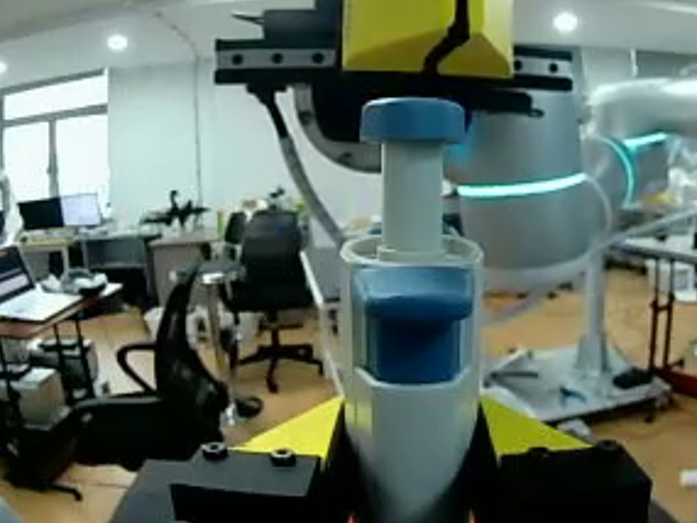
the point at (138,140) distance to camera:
16.9 feet
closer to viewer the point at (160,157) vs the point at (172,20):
the point at (172,20)
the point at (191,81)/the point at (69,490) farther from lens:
the point at (191,81)
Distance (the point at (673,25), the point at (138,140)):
18.9 feet
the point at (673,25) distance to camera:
13.5 feet
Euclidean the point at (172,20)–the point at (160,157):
5.7 feet
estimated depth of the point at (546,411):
6.9 feet
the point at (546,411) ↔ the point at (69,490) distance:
6.7 feet
